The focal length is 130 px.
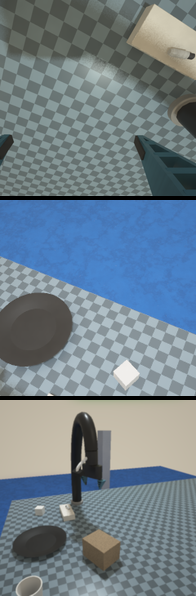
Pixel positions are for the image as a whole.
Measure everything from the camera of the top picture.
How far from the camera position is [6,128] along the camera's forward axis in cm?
35.1

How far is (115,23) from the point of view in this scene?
256mm

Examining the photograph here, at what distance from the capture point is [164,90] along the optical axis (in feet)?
1.09

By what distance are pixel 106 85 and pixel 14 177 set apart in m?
0.49

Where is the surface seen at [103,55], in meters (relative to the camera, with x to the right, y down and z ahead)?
(0.011, -0.092, 0.282)

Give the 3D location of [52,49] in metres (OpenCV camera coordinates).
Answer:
(-0.097, -0.104, 0.266)

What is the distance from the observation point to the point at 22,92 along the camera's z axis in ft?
1.00

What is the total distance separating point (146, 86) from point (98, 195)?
1.653 ft

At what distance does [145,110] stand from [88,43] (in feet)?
0.74

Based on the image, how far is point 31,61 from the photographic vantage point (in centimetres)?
27.4

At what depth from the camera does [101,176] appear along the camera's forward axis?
482 millimetres

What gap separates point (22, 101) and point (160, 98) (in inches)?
13.95

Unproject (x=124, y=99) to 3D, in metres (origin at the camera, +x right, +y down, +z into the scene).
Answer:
(0.067, 0.004, 0.337)

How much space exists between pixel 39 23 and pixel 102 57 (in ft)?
0.47

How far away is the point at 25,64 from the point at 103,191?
558 millimetres

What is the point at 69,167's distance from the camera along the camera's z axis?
1.470 ft

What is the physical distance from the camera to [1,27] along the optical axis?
0.784 ft

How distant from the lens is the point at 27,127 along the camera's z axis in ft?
1.16
